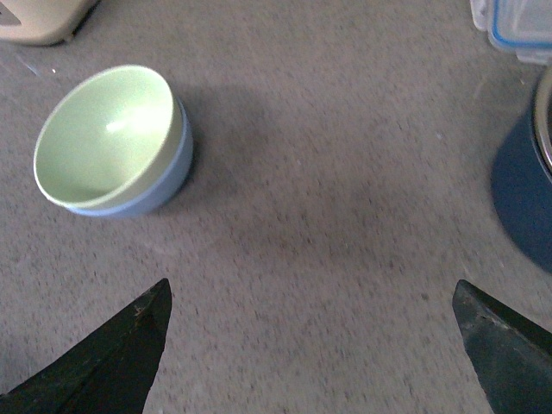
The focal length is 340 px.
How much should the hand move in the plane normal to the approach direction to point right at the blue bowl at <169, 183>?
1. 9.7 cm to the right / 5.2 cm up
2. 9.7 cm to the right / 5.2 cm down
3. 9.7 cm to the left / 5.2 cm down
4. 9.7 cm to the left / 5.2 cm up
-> 3.
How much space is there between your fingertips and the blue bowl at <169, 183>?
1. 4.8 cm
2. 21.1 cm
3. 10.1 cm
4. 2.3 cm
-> 2.
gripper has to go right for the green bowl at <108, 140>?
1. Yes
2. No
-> 2.
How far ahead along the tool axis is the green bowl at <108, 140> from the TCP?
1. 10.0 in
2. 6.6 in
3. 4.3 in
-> 1.
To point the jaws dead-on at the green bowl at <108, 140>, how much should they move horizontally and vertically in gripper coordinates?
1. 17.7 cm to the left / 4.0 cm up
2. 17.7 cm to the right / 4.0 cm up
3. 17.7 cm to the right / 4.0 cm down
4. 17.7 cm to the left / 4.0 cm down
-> 4.
